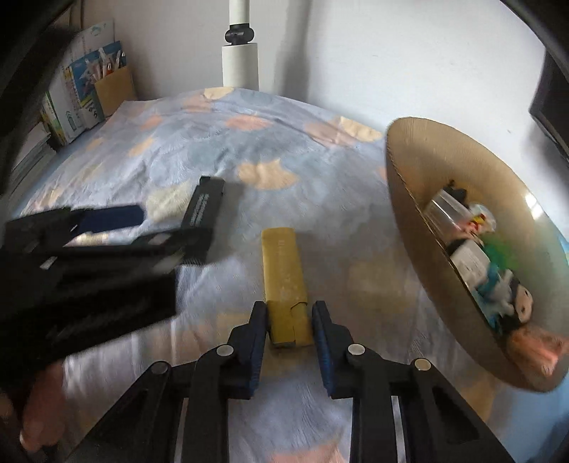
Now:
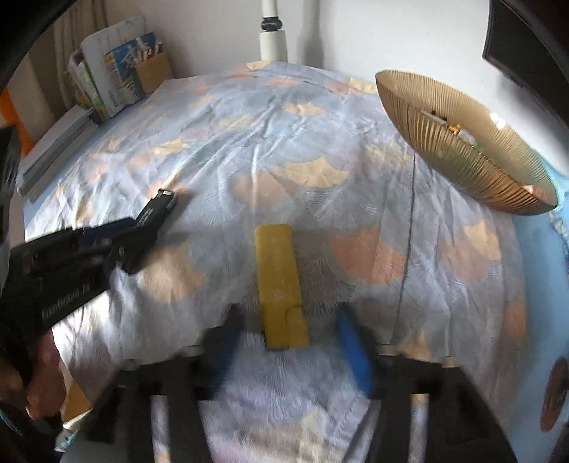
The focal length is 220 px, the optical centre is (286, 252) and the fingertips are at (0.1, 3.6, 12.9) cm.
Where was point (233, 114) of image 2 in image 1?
[169, 181]
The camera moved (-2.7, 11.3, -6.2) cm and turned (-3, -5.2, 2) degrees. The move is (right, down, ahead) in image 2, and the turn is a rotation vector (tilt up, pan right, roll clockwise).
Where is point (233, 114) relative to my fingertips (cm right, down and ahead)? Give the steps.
Same point in image 1: (169, 181)
Lens distortion: too large to triangulate
Depth by eye ~ 24.9 cm
Right of the camera ~ -7.2 cm
Down from the camera ~ -18.6 cm
Offset = (right, down, depth) - fingertips = (-7.2, -18.6, 24.9) - (0.1, 3.6, 12.9) = (-7.3, -22.2, 12.0) cm
Would closing now pinch that exact spot? no
